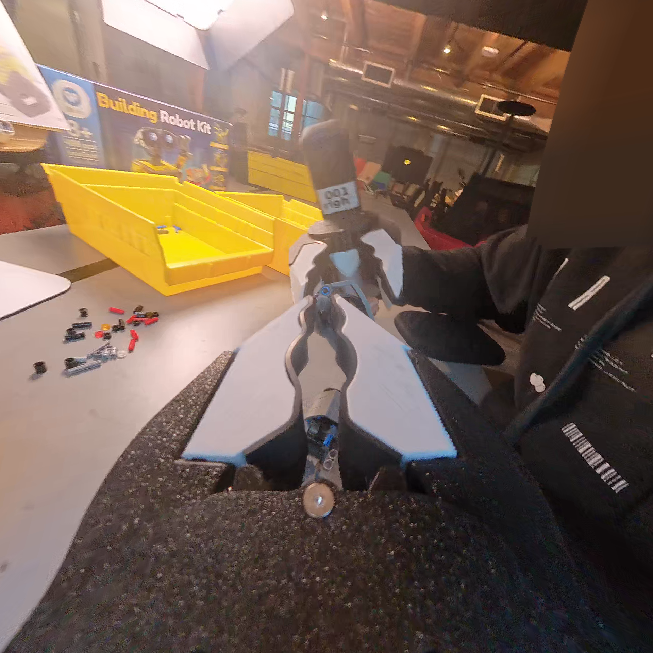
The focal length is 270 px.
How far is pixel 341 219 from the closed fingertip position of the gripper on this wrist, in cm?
17.1

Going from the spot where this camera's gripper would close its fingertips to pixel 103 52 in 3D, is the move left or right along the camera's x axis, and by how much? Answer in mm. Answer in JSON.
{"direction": "left", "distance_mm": 371}

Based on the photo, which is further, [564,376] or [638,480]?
[564,376]

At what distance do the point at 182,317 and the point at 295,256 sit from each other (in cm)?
19.6

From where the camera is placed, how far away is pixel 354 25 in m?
4.275

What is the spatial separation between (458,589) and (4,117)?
18.57 inches

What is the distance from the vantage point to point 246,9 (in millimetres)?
496

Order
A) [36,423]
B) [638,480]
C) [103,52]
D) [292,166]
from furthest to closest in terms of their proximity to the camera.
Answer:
1. [292,166]
2. [103,52]
3. [36,423]
4. [638,480]

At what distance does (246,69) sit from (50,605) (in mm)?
850

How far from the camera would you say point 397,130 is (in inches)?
191.67

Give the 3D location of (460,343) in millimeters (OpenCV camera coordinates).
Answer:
(217, 27, 442)

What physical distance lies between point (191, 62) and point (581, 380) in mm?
820

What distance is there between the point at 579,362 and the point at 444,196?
4.038 metres

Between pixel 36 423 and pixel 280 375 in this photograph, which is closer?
pixel 280 375

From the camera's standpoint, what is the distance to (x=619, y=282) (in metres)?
0.219

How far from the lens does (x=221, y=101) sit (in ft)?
2.040

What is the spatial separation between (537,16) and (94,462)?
4.812 m

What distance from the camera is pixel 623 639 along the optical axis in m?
0.167

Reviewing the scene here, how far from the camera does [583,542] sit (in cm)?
19.6

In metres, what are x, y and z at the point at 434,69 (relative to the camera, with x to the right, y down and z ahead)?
(1.889, -4.474, 4.777)

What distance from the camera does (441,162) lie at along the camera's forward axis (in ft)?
16.357

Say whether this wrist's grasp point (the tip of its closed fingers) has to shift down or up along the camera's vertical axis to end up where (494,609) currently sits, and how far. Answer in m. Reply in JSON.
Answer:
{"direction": "down", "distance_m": 0.056}

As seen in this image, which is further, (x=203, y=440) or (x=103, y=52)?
(x=103, y=52)

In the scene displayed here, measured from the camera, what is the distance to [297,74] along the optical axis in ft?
14.463

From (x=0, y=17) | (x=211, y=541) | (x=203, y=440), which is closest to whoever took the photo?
(x=211, y=541)

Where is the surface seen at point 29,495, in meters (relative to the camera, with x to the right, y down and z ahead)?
(-0.183, 0.104, 0.168)

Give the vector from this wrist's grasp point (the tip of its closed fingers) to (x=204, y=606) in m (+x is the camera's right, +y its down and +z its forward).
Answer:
(-0.018, 0.055, -0.113)
